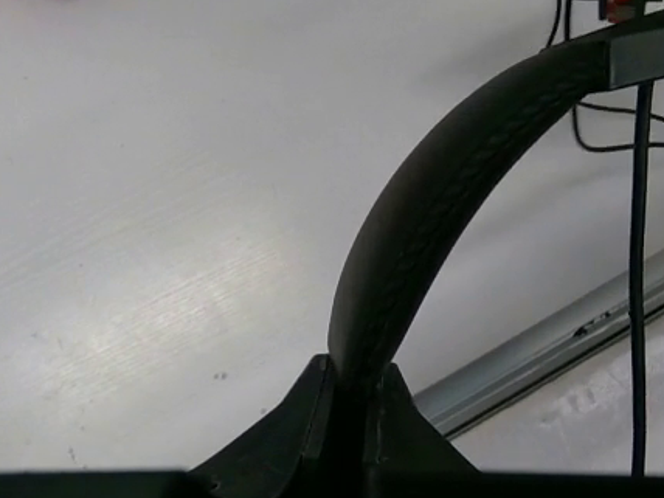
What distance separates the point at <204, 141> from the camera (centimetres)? 45.8 cm
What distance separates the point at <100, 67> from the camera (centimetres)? 46.0 cm
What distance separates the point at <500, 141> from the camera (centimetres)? 9.9 cm
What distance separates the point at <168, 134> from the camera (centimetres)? 45.8 cm
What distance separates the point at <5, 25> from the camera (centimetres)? 46.0 cm
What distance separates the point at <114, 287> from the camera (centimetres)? 44.8 cm
